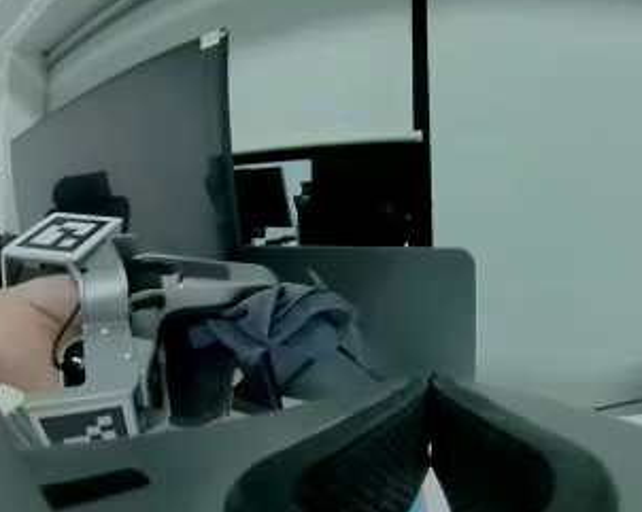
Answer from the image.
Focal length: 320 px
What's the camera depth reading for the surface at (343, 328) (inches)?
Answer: 11.1 inches
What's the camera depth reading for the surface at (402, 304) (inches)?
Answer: 14.7 inches
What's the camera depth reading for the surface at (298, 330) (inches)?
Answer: 10.3 inches
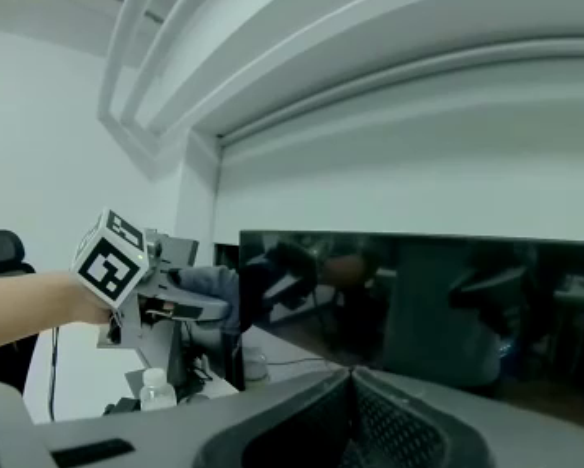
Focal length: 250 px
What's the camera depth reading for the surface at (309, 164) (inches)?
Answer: 35.3 inches
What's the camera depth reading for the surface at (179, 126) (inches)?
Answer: 60.5 inches
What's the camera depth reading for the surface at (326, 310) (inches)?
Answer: 9.3 inches
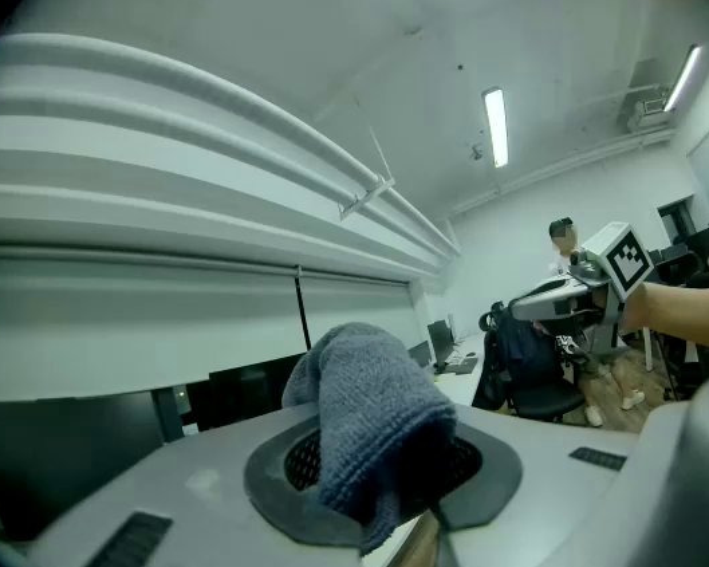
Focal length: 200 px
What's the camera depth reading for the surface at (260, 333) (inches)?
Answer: 42.2 inches
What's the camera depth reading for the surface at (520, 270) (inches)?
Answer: 97.3 inches
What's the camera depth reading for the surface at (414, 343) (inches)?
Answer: 92.5 inches
